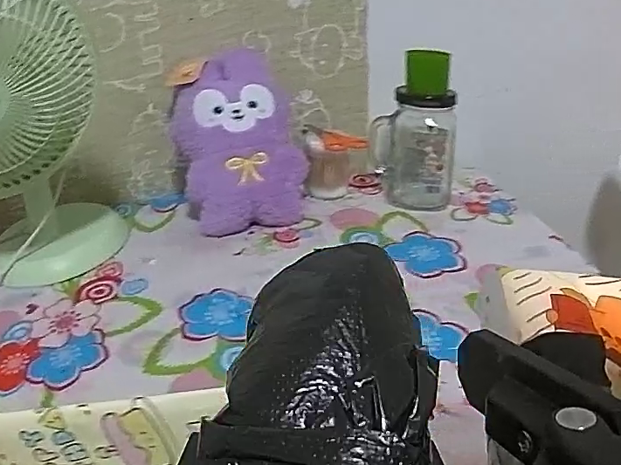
If a hand at the photo's centre retreats from the green lid, does it go left or right?
Answer: Left.
Put a dot at the midpoint of the green lid and the purple plush: is the green lid to the dot's right or left?
Answer: Right.
